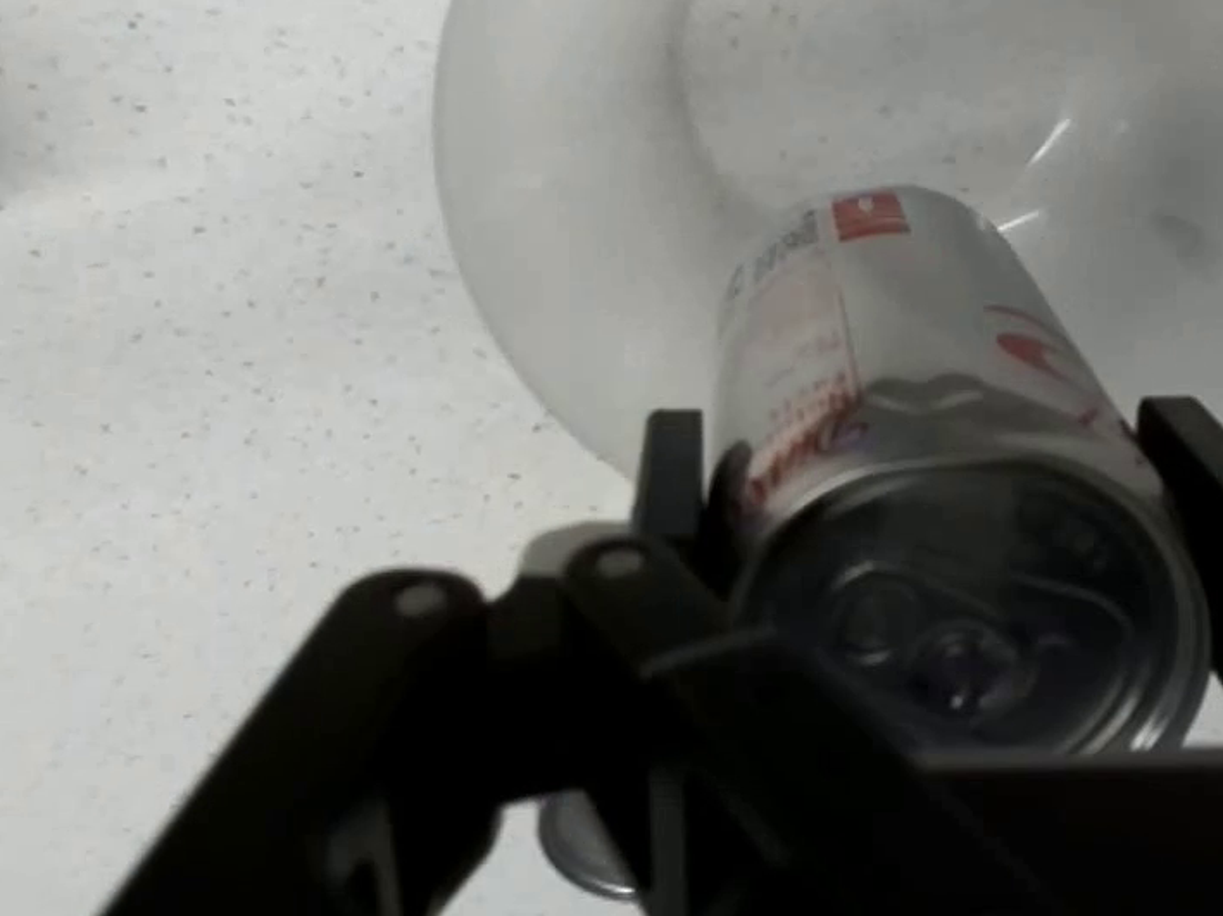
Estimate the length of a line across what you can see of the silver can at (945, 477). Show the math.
Actual size ≈ 4.7 cm
Opposite edges: (725, 510), (1136, 450)
Apparent size = sqrt((1136 - 725)^2 + (510 - 450)^2) = 415 px
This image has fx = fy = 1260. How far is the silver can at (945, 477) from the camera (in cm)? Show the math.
Distance from the camera = focal length * actual size / apparent size = 1260 * 4.7 / 415 = 14.3 cm
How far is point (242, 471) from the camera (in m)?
0.411
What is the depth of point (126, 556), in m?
0.429
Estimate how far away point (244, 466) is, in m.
0.410
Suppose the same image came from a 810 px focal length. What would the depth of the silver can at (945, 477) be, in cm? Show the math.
Distance from the camera = focal length * actual size / apparent size = 810 * 4.7 / 415 = 9.2 cm
